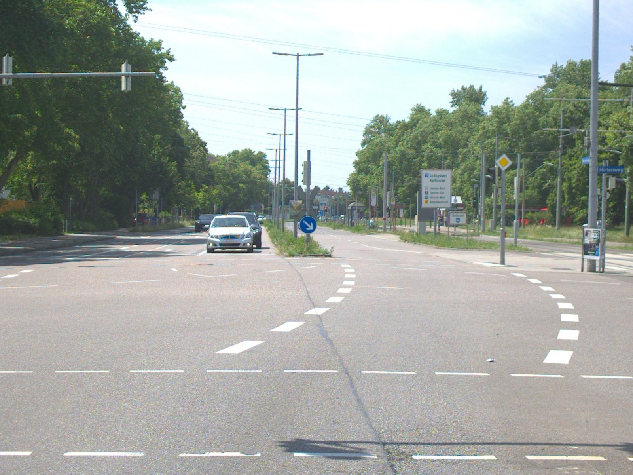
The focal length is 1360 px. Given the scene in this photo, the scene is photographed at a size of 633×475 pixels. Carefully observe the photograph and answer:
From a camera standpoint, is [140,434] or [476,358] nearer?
[140,434]

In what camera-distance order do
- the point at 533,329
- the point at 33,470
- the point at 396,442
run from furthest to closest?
1. the point at 533,329
2. the point at 396,442
3. the point at 33,470

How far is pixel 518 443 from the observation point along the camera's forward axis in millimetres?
9048

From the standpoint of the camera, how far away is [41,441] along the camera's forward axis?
882cm

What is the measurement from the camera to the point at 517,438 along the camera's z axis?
9249 millimetres

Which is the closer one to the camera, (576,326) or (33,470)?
(33,470)

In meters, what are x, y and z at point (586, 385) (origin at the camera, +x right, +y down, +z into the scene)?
(2.44, 1.33, 12.29)

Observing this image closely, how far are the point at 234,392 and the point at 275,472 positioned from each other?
345 cm

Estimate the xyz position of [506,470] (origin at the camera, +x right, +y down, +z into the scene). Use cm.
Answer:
(114, 138, 813)

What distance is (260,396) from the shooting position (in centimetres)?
1106

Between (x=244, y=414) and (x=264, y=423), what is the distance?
550 mm

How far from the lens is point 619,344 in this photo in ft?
54.1

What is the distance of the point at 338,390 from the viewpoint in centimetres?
1147

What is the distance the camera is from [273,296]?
80.3 ft

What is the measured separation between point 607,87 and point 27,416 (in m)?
31.0

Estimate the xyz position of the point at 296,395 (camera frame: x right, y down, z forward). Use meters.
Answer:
(-0.16, 1.29, 11.11)

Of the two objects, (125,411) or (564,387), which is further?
(564,387)

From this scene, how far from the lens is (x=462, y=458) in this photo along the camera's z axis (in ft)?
28.0

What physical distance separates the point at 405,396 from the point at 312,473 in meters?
3.58

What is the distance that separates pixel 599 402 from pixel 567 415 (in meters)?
0.92

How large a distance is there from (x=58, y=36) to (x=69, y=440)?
42.0 metres

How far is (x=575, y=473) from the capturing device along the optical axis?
26.5ft

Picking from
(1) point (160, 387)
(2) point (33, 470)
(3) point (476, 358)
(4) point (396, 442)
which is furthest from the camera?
(3) point (476, 358)
